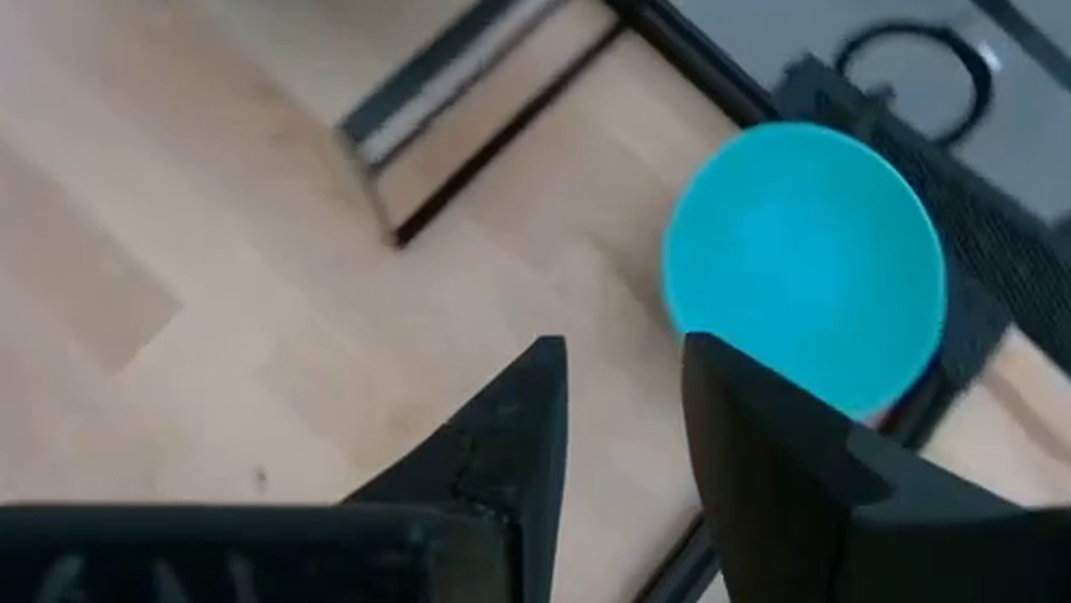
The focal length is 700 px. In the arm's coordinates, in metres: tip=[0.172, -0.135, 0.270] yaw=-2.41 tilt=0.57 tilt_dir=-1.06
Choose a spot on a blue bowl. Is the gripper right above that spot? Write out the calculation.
Blue bowl: at (802, 271)
Going straight down, the gripper lands at: (497, 378)
Error right in the image ≈ 0.170 m
Error up in the image ≈ 0.061 m
Image right, in the arm's axes = (cos(yaw), sin(yaw)) = (cos(-2.41), sin(-2.41)) = (-0.744, -0.668)
Image up, in the arm's axes = (-sin(yaw), cos(yaw)) = (0.668, -0.744)
Move = error right · image right + error up · image up = 0.170 · (-0.744, -0.668) + 0.061 · (0.668, -0.744) = (-0.086, -0.159) m
New position = tip + move = (0.172, -0.135) + (-0.086, -0.159) = (0.086, -0.294) m
Length of the move = √((-0.086)² + (-0.159)²) = 0.181 m
Lined up (within 0.02 m)? 0.181 ≥ 0.02, so no
